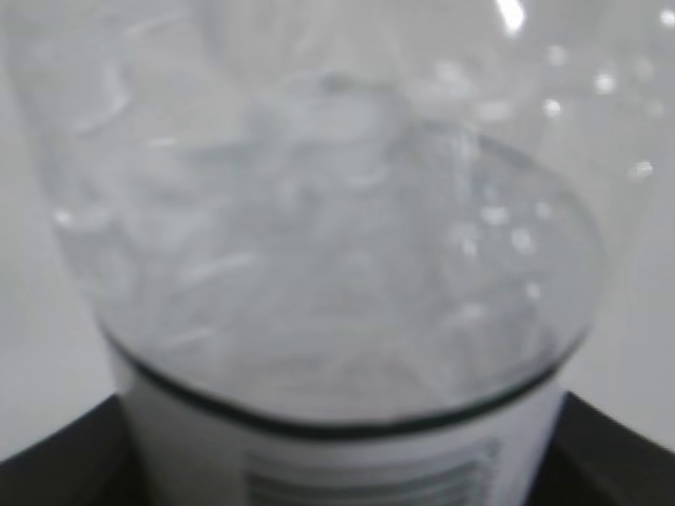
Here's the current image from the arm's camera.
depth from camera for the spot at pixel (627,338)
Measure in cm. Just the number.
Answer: 35.8
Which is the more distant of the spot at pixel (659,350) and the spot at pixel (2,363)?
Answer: spot at pixel (659,350)
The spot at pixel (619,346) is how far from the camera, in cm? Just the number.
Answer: 35.9
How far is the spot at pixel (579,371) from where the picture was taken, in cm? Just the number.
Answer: 35.7
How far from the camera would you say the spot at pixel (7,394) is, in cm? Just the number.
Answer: 28.4
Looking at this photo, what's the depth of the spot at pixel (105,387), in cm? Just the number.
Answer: 34.8
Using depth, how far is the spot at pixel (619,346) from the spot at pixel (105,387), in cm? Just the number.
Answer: 34.9
